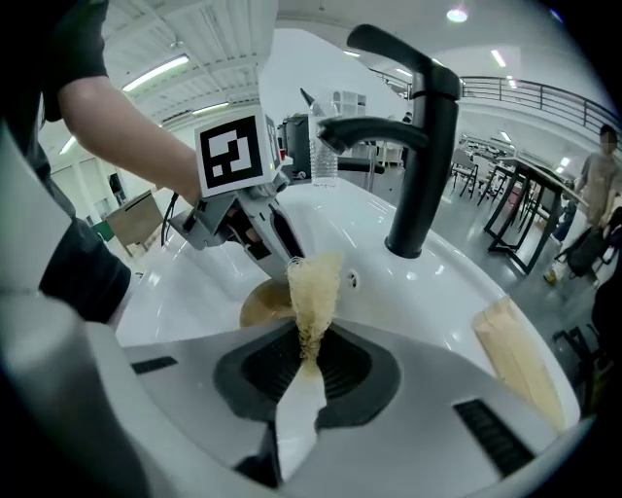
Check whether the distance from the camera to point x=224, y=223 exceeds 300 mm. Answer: no
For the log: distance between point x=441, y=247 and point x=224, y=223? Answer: 261 mm
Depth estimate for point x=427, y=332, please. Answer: 93 mm
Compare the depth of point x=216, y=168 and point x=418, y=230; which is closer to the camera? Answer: point x=216, y=168
